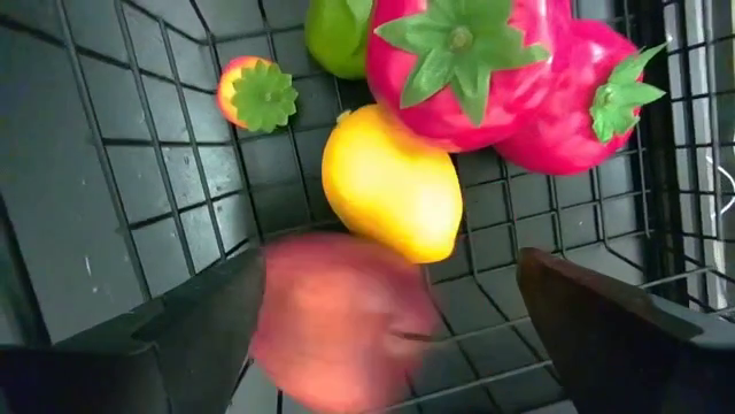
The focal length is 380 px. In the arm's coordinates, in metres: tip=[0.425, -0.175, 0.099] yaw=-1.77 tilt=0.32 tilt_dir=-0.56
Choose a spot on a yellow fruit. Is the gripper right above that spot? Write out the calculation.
Yellow fruit: at (388, 176)
Where the gripper would land: (378, 243)
Offset right in the picture ≈ 0.004 m
Offset up in the picture ≈ 0.027 m
Picture right, in the arm's axes = (cos(yaw), sin(yaw)) = (cos(-1.77), sin(-1.77)) = (-0.198, -0.980)
Picture up, in the arm's axes = (-sin(yaw), cos(yaw)) = (0.980, -0.198)
Move = offset right × picture right + offset up × picture up = 0.004 × (-0.198, -0.980) + 0.027 × (0.980, -0.198) = (0.026, -0.009) m
New position = tip + move = (0.425, -0.175) + (0.026, -0.009) = (0.451, -0.184) m
Length of the move = √(0.026² + (-0.009)²) = 0.028 m
Lined up (within 0.02 m)? 0.028 ≥ 0.02, so no
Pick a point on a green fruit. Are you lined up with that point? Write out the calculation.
Green fruit: at (338, 17)
Where the gripper would land: (378, 243)
Offset right in the picture ≈ -0.016 m
Offset up in the picture ≈ 0.092 m
Picture right, in the arm's axes = (cos(yaw), sin(yaw)) = (cos(-1.77), sin(-1.77)) = (-0.198, -0.980)
Picture up, in the arm's axes = (-sin(yaw), cos(yaw)) = (0.980, -0.198)
Move = offset right × picture right + offset up × picture up = -0.016 × (-0.198, -0.980) + 0.092 × (0.980, -0.198) = (0.093, -0.003) m
New position = tip + move = (0.425, -0.175) + (0.093, -0.003) = (0.518, -0.178) m
Length of the move = √(0.093² + (-0.003)²) = 0.093 m
Lined up (within 0.02 m)? 0.093 ≥ 0.02, so no
